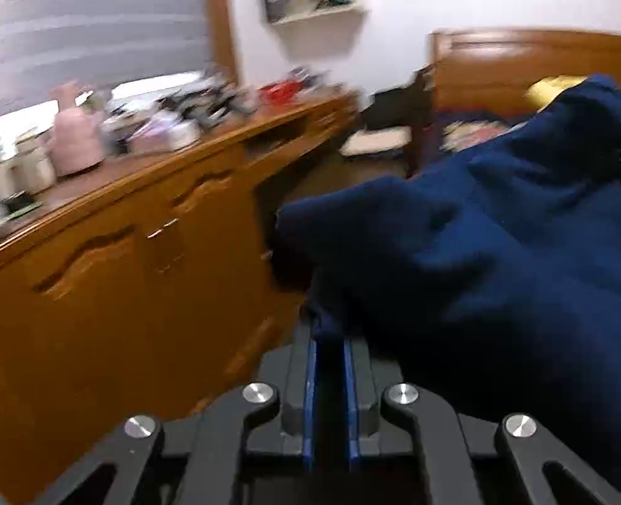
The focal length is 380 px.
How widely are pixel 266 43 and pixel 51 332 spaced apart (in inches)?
73.23

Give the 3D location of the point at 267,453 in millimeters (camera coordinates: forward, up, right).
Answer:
(67, -40, -9)

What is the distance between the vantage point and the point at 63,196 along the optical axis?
632 mm

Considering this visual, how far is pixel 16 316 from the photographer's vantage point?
0.47m

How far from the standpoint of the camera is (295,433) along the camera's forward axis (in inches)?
2.87

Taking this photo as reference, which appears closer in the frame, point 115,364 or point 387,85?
point 115,364

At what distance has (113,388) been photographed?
664 millimetres

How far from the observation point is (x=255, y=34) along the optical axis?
69.64 inches

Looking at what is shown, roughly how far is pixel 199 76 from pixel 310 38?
2.736 ft

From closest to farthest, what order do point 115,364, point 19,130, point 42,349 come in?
1. point 42,349
2. point 115,364
3. point 19,130

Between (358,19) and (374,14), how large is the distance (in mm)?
99

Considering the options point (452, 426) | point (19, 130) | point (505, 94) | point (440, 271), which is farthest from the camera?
point (505, 94)

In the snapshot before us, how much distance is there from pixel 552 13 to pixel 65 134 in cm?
222.2

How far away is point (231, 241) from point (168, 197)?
0.26m

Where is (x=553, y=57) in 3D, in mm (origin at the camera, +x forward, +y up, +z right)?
(1470, 971, 1236)

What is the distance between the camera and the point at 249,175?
108.7 cm

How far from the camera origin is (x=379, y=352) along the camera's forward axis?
0.10 m

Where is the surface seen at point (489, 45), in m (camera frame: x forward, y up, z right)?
(1.609, 1.056, 0.922)

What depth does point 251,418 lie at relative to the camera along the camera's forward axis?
74 mm

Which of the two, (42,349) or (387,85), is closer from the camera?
(42,349)

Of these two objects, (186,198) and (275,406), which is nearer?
(275,406)

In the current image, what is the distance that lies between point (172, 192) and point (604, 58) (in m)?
2.08

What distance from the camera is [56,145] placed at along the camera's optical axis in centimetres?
78.2
